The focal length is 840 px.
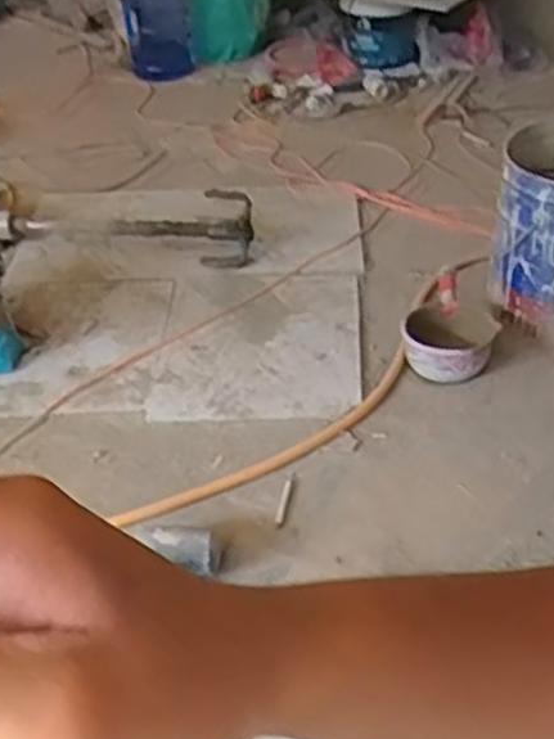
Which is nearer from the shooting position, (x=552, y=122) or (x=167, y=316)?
(x=552, y=122)

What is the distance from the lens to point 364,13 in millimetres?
2520

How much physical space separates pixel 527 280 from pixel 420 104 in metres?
1.066

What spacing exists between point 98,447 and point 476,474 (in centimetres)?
64.1

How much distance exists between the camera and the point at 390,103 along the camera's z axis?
253.7 centimetres

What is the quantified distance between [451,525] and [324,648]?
1087mm

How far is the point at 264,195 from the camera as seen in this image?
197.6 centimetres

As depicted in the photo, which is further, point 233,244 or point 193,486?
point 233,244

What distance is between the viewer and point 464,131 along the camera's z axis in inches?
93.55

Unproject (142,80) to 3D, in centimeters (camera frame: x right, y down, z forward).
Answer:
(-40.0, -85.7, 276.4)

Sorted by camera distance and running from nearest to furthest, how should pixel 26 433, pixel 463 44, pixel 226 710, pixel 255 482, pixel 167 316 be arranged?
pixel 226 710
pixel 255 482
pixel 26 433
pixel 167 316
pixel 463 44

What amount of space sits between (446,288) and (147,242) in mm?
676

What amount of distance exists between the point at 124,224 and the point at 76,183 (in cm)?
42.7

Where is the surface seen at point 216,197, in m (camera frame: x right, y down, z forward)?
(-0.125, -0.358, 1.890)

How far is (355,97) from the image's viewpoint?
2.571 m

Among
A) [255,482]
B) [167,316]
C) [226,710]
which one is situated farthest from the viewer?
[167,316]

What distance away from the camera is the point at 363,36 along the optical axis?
8.638 feet

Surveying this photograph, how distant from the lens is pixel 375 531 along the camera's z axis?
1.282 metres

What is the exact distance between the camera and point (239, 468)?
55.92 inches

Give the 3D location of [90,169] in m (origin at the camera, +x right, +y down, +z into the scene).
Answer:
(-0.472, -0.500, 2.310)

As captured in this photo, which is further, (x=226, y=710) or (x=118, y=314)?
(x=118, y=314)

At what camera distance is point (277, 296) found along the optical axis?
1.790 metres

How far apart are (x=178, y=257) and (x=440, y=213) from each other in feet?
2.212
